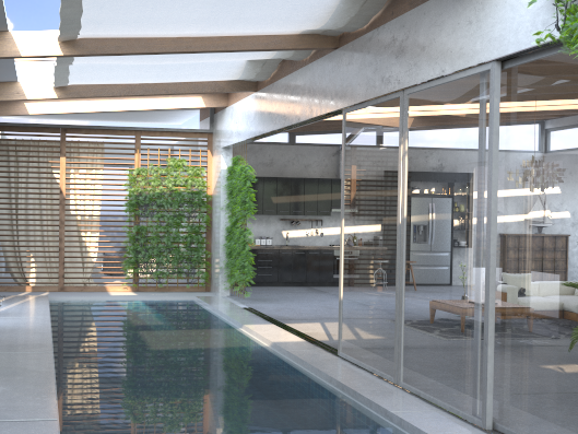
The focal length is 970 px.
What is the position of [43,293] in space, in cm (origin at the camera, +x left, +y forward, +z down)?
(454, 1768, 141)

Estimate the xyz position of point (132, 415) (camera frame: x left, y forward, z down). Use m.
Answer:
(1.25, 7.69, 1.59)

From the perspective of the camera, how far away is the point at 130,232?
18.2m

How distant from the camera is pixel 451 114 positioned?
793 cm

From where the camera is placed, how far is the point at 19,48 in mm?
10102

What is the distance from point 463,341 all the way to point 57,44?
539cm

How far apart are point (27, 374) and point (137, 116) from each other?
993 cm

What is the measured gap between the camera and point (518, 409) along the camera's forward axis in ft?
22.8

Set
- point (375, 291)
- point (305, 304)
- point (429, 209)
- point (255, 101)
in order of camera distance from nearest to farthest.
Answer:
point (429, 209)
point (375, 291)
point (255, 101)
point (305, 304)

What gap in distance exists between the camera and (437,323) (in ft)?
26.7

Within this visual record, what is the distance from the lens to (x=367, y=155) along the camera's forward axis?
9933mm

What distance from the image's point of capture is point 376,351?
9574mm

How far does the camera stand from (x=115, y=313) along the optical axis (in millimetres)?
15118

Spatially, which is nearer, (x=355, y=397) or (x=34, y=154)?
(x=355, y=397)

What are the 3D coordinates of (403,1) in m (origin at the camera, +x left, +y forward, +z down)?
(-1.06, 9.04, -1.99)

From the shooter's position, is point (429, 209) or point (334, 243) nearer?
point (429, 209)

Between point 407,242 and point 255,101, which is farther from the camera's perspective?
point 255,101

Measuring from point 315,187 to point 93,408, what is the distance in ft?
43.0

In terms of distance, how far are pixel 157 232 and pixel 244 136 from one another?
3.46 m

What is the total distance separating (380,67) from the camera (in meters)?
9.55

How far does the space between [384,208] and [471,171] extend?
1.96m

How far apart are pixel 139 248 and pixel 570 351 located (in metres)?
12.8

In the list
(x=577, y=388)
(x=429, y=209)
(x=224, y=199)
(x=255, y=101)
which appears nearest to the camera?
(x=577, y=388)
